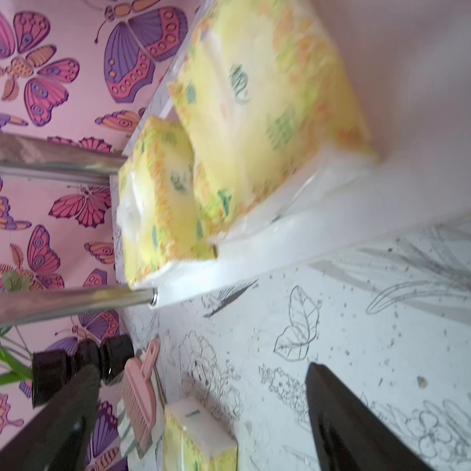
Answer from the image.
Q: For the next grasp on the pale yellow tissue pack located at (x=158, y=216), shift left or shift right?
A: It's left for the pale yellow tissue pack located at (x=158, y=216).
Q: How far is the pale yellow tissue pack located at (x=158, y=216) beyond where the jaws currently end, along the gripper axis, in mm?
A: The pale yellow tissue pack located at (x=158, y=216): 125 millimetres.
